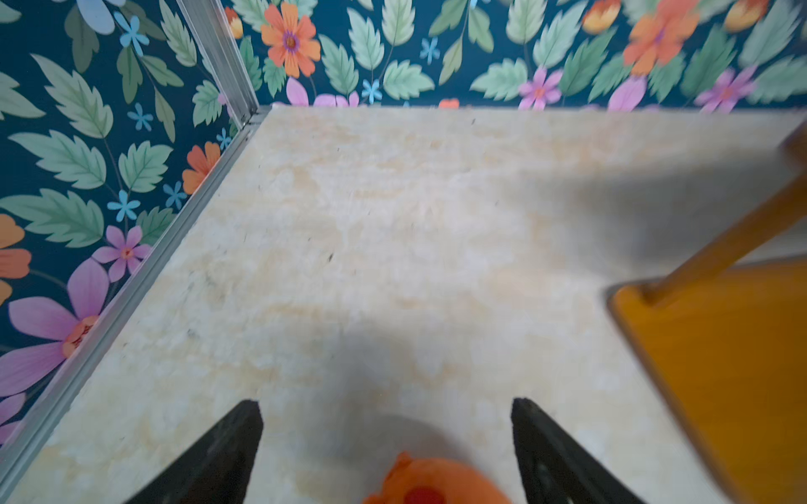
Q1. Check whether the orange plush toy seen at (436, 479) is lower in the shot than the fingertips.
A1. Yes.

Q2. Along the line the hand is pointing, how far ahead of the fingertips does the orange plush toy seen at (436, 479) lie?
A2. 0.019 meters.

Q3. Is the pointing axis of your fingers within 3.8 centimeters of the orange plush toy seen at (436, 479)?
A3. No.

